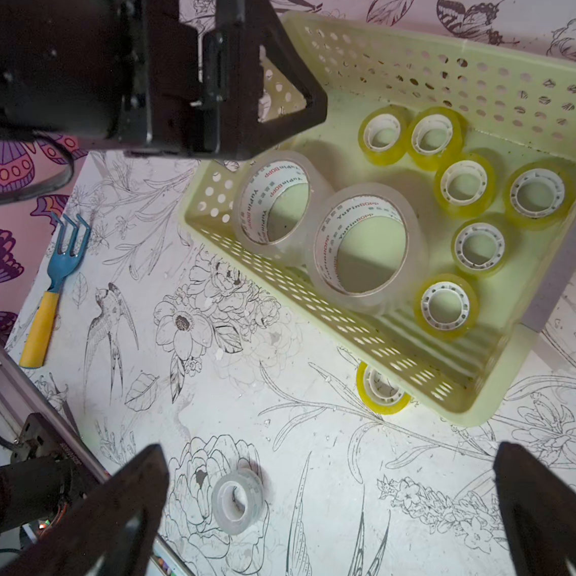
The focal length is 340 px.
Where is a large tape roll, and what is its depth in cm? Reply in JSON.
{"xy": [281, 169], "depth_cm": 34.6}
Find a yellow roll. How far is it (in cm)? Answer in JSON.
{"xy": [386, 121], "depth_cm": 32.9}
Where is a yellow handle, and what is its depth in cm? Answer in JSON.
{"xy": [38, 341], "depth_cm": 48.1}
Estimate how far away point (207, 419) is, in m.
0.360
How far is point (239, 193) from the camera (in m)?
0.338
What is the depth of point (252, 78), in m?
0.148
